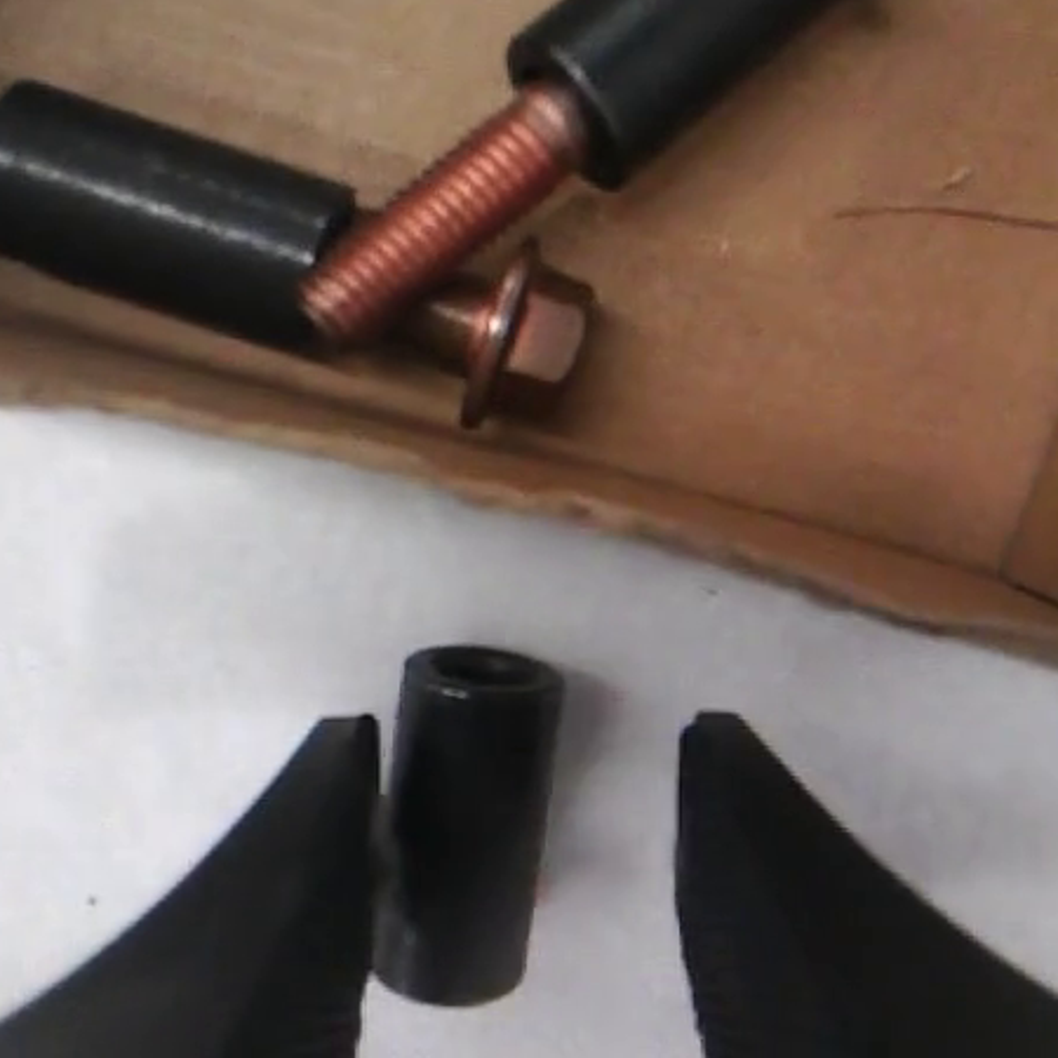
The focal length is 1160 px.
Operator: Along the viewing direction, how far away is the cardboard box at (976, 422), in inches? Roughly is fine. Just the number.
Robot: 6
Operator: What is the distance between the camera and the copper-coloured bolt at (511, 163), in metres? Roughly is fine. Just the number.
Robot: 0.12
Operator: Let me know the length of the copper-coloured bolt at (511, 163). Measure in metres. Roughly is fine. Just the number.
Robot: 0.03
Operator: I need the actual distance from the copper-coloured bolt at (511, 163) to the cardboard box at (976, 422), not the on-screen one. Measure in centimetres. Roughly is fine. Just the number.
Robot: 7
